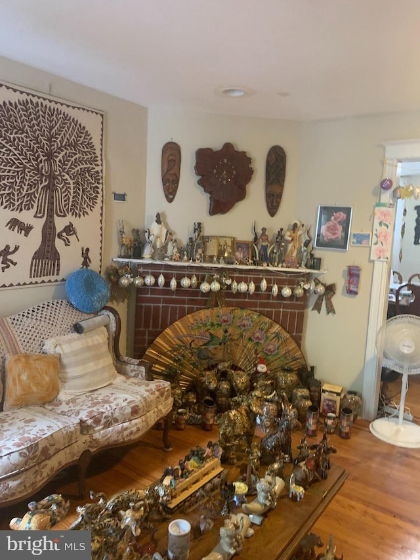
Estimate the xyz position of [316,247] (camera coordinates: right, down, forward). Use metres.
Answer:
(0.87, -0.26, 3.50)

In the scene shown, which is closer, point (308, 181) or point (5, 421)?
point (5, 421)

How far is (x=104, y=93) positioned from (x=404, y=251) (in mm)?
4144

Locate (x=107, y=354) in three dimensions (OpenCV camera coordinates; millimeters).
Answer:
(-662, 481, 2787)

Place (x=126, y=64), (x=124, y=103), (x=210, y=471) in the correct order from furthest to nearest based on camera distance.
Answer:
1. (x=124, y=103)
2. (x=126, y=64)
3. (x=210, y=471)

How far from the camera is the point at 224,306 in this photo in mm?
3414

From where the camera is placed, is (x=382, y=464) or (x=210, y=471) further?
(x=382, y=464)

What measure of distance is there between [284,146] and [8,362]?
255cm

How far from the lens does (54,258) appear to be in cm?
282

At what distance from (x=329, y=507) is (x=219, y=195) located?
2.22 meters

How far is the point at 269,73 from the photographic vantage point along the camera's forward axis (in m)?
2.41

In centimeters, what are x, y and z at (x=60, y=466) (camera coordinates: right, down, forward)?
(-73, 91, 209)

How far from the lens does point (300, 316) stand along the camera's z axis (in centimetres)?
354

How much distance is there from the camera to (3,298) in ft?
8.44

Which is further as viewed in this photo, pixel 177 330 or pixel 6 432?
pixel 177 330

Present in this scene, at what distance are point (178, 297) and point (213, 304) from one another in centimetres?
28

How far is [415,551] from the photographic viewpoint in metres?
2.04

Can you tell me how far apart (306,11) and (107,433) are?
220 centimetres

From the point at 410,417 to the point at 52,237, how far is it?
119 inches

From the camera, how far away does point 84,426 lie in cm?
225

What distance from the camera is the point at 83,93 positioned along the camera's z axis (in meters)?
2.88

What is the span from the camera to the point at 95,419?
2.29 meters

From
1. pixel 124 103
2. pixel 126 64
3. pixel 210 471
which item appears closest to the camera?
pixel 210 471
